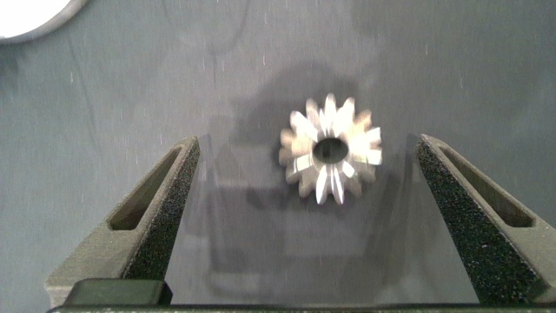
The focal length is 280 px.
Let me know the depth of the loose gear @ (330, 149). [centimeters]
Around 12.3 centimeters.
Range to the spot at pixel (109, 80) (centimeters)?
Its depth is about 14.1 centimeters.
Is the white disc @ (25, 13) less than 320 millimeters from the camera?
Yes
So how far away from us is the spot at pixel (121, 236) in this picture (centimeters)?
It's 7.5 centimeters away.
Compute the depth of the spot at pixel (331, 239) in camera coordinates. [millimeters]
Maybe 149 millimeters.
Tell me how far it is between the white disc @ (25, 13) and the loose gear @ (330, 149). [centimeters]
~15.4 centimeters
